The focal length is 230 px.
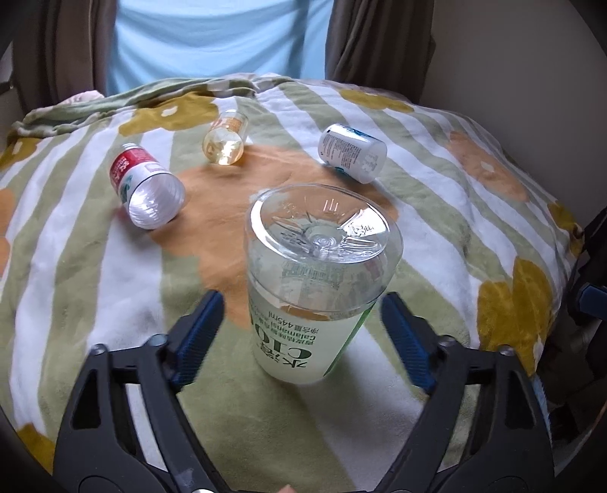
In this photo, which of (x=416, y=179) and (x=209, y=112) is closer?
(x=416, y=179)

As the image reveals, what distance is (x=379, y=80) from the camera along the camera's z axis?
101.0cm

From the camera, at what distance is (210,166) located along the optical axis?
12.06 inches

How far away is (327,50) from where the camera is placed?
2.894ft

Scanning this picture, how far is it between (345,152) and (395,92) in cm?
108.7

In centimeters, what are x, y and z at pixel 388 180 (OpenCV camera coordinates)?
(12.5, -8.6, 32.4)

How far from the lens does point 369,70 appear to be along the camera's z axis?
3.080 ft

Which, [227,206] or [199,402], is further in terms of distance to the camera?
[227,206]

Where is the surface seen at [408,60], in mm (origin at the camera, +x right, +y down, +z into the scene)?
(583, -996, 932)

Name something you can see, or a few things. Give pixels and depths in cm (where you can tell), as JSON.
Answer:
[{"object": "red-labelled clear cup", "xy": [146, 187]}, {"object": "green printed label", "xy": [302, 346], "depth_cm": 8.4}, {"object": "striped floral blanket", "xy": [87, 273]}, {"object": "amber cup", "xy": [225, 144], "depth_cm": 29.0}]

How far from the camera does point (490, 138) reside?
59.0 centimetres

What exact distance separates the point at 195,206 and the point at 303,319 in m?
0.219

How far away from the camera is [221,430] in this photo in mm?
96

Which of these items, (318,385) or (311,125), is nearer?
(318,385)

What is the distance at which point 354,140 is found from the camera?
0.270 m

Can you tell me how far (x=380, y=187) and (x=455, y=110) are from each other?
1.114 m

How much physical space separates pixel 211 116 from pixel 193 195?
30.1 centimetres

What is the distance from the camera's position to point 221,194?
265 millimetres
